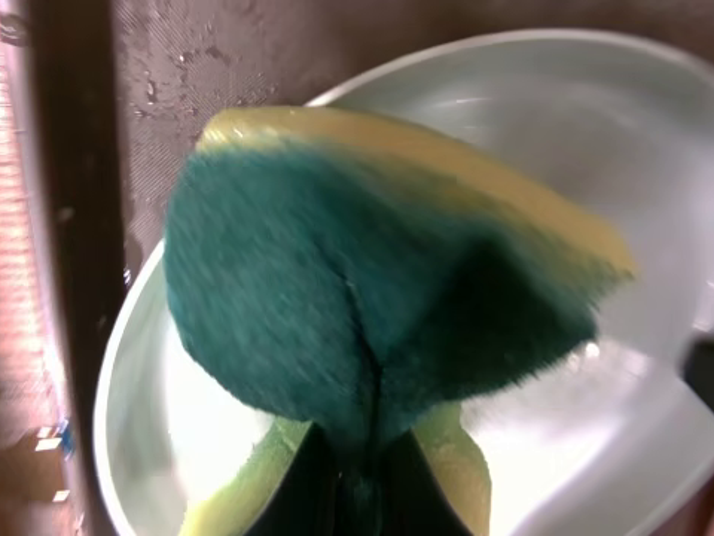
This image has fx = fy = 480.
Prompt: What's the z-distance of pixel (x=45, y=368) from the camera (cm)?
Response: Around 11.4 centimeters

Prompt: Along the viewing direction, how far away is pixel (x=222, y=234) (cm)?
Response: Around 8.0 centimeters

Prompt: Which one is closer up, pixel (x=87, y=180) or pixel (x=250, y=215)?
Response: Pixel (x=250, y=215)

